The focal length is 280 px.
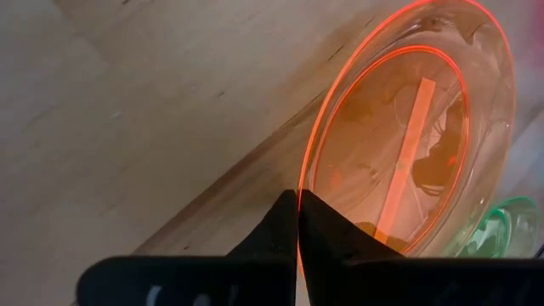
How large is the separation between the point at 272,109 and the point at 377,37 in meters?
0.058

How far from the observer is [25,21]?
0.215 feet

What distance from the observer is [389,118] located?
13.6 centimetres

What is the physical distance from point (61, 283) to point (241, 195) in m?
0.063

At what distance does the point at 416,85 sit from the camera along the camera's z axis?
0.139m

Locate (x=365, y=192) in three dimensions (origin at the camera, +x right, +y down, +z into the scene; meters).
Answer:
(0.048, 0.019, 0.142)

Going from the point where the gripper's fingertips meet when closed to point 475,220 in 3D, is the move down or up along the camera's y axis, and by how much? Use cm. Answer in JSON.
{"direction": "down", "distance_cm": 3.2}

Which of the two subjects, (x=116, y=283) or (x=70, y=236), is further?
(x=70, y=236)

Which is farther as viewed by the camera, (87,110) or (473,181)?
(473,181)

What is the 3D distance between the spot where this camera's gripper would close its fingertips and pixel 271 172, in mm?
17

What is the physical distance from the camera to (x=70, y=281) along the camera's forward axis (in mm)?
86

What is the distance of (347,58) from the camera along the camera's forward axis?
11.5 cm

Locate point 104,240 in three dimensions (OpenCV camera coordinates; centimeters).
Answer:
(-5.5, 2.7, 8.8)

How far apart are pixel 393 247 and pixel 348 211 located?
5.2cm

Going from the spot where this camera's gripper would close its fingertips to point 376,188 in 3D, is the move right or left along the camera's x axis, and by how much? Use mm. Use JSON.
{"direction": "right", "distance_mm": 44}

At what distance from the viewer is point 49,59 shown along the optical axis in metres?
0.069

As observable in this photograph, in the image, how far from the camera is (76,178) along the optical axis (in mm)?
79

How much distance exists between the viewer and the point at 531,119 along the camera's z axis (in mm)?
215

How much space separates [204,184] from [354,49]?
0.269 ft

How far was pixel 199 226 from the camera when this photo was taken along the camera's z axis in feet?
0.339

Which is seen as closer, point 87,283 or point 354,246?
point 87,283

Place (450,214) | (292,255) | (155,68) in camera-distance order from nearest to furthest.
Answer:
(292,255)
(155,68)
(450,214)

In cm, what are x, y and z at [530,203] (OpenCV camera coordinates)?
(25.0, 4.6, 26.6)

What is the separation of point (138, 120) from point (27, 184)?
0.109 ft

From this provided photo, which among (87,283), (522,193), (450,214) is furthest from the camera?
(522,193)

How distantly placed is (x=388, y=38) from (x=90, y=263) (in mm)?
144

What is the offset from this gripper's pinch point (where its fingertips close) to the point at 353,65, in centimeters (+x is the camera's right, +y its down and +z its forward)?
(2.4, -5.8, 0.7)
